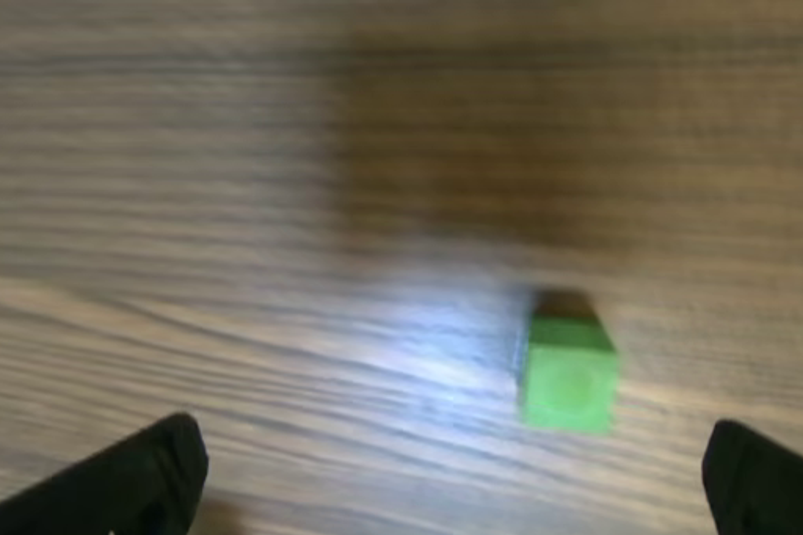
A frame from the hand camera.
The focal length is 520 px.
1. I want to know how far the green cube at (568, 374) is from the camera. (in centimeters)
15.4
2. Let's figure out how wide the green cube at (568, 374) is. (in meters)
0.028
